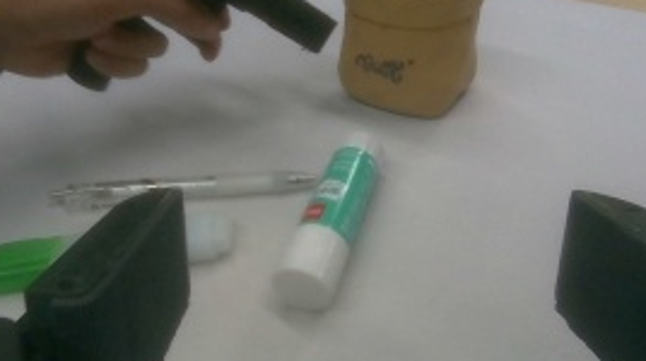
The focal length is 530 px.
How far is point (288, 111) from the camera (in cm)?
33.8
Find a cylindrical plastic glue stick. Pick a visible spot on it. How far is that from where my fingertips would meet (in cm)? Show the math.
Where the fingertips would meet: pixel (365, 213), depth ≈ 11.2 cm
Cylindrical plastic glue stick: pixel (304, 280), depth ≈ 20.4 cm
Ahead = object depth − fingertip depth = 20.4 − 11.2 = 9.2 cm
Right of the fingertips ≈ -1.6 cm
Down from the fingertips ≈ 3.1 cm
Distance = √(ahead² + right² + down²) = √(9.2² + (-1.6)² + 3.1²) = 9.8 cm
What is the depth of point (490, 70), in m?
0.353
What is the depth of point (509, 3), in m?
0.436
